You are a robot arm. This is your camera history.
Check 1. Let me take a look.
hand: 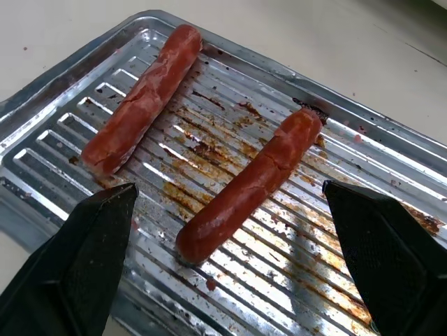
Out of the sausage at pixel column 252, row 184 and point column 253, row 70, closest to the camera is the sausage at pixel column 252, row 184.
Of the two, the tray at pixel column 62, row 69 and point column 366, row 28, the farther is point column 366, row 28.
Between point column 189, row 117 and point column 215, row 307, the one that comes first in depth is point column 215, row 307.
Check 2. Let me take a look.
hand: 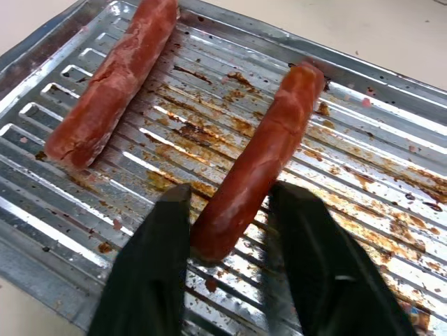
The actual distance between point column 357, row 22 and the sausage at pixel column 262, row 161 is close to 12.4 centimetres.
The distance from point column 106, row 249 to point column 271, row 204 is 6.1 centimetres.
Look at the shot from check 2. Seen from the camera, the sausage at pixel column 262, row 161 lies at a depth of 10.0 centimetres.
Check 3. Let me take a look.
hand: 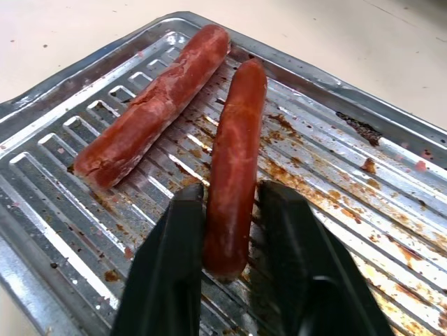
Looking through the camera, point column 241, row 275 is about 9.0 centimetres away.
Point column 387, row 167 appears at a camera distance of 11.2 centimetres.
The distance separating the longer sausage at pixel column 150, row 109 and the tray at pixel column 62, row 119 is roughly 4.8 centimetres.
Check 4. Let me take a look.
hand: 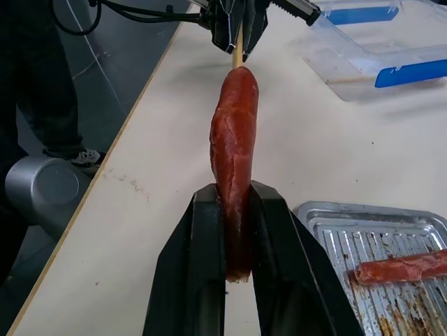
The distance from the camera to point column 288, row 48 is 41.0 centimetres.
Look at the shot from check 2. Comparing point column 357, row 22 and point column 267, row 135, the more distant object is point column 357, row 22.
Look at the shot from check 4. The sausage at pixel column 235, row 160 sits 8.6 centimetres from the camera.
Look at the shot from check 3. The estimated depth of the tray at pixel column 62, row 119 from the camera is 12.4 centimetres.
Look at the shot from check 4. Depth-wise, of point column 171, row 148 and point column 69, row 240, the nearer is point column 69, row 240.
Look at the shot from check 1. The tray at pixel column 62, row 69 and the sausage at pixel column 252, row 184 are 11.7 centimetres apart.
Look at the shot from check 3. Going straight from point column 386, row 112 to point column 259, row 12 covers 11.1 centimetres.
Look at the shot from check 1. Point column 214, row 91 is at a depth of 15.5 centimetres.
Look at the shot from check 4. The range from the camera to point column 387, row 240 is 22.5 centimetres.
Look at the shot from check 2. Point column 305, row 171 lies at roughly 11.1 centimetres from the camera.
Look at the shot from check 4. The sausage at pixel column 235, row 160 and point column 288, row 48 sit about 38.0 centimetres from each other.
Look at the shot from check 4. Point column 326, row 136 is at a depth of 30.1 centimetres.
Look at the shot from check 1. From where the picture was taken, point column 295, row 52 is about 18.4 centimetres away.
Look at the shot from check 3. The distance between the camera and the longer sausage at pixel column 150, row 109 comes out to 10.7 centimetres.
